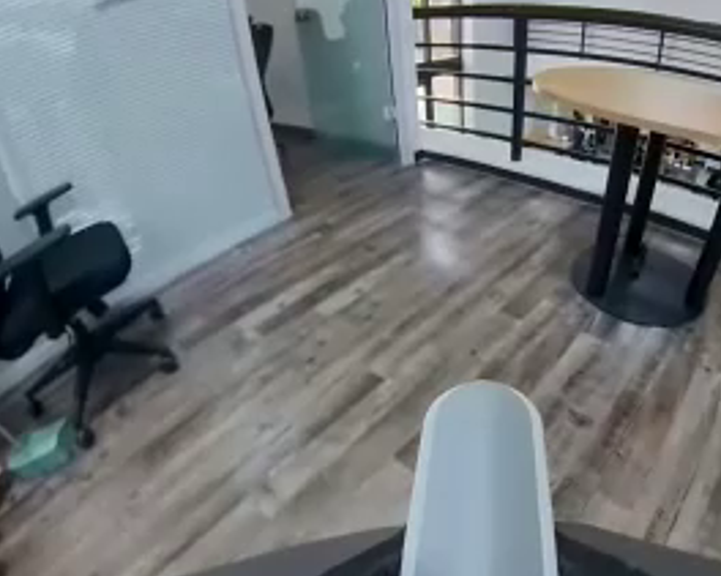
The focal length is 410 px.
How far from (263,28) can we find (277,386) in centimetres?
258.1

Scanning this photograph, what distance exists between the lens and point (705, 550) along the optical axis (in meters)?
0.611

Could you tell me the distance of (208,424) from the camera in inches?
49.32

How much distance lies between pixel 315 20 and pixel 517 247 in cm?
215.1

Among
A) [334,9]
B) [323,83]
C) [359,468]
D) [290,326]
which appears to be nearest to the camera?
[359,468]

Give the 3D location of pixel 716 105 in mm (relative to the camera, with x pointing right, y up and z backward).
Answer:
(992, 574, -869)

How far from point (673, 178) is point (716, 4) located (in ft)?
19.961

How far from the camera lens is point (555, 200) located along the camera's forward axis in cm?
205.6

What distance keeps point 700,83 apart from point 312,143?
2.860m

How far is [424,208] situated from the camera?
2157 millimetres

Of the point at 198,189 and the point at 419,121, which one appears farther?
the point at 419,121

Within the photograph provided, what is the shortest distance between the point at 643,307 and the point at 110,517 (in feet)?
6.094

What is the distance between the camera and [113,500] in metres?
1.086

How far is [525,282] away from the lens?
151.9 cm

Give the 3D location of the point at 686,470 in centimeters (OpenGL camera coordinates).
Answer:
(81.2, -47.1, -77.4)

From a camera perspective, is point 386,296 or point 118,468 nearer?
point 118,468

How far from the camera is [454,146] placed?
2.647 metres

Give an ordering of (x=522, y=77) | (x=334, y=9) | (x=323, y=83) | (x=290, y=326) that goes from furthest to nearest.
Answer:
(x=323, y=83)
(x=334, y=9)
(x=522, y=77)
(x=290, y=326)

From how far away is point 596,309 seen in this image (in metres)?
1.319

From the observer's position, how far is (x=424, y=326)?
1424mm

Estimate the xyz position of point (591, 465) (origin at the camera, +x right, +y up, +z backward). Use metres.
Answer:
(0.567, -0.454, -0.872)

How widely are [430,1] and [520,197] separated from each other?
656.6cm

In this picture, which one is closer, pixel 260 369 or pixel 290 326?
pixel 260 369
